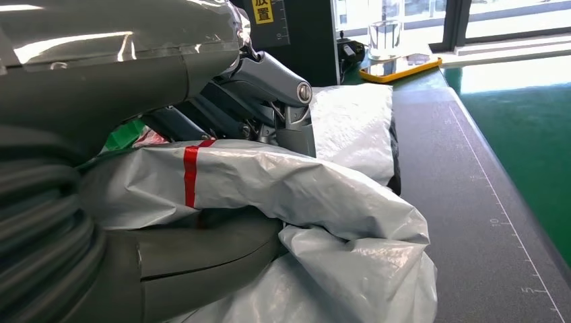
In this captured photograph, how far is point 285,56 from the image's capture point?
1.047 ft

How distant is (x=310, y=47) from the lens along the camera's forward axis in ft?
1.01

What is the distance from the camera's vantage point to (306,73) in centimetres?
32.5

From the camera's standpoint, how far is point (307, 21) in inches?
11.59

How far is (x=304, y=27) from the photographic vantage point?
298mm

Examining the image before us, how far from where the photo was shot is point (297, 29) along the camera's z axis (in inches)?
11.84
